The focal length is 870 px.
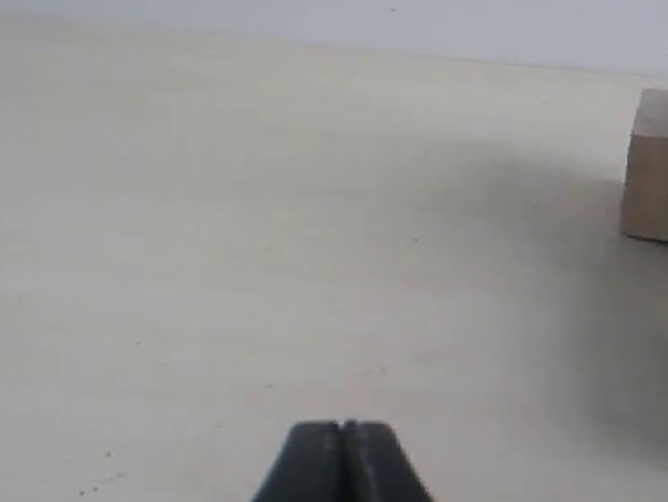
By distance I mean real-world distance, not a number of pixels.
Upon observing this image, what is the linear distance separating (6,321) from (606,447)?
26.7 cm

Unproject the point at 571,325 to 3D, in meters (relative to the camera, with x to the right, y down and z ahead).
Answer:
(0.111, 0.035, 0.406)

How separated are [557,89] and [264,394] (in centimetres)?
36.4

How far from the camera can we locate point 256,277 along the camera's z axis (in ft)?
1.411

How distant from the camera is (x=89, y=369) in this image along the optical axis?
0.377 metres

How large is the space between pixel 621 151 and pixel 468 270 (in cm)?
17.1

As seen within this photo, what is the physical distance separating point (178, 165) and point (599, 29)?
0.328 m

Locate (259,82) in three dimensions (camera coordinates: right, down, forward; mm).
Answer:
(-53, -119, 617)

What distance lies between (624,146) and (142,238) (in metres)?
0.305

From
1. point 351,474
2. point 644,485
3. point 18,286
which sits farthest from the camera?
point 18,286

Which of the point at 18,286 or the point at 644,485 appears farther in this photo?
the point at 18,286

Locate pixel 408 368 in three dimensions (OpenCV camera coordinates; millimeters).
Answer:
(33, 51, 380)

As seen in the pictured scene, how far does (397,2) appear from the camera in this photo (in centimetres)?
64.9

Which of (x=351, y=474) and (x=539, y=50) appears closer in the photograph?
(x=351, y=474)

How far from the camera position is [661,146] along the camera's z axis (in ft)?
1.412

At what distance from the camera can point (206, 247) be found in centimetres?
45.1

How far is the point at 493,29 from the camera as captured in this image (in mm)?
648

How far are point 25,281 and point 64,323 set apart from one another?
0.041 metres

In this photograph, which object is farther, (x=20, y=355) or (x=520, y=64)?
(x=520, y=64)

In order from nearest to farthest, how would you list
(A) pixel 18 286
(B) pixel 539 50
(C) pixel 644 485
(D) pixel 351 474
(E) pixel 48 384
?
(D) pixel 351 474 → (C) pixel 644 485 → (E) pixel 48 384 → (A) pixel 18 286 → (B) pixel 539 50

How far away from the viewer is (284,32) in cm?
67.8

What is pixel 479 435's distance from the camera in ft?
1.145

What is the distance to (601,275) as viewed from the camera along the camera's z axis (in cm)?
43.7
